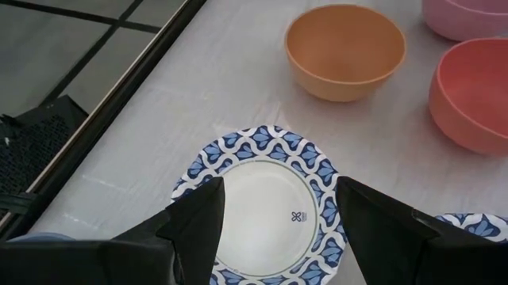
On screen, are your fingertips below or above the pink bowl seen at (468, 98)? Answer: Below.
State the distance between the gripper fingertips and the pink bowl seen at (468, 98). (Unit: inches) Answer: 14.7 inches.
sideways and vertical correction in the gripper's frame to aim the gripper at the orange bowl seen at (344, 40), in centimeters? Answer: Right 12.4 centimeters, up 7.3 centimeters.
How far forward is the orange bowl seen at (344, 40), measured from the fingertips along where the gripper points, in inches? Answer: 12.9 inches.
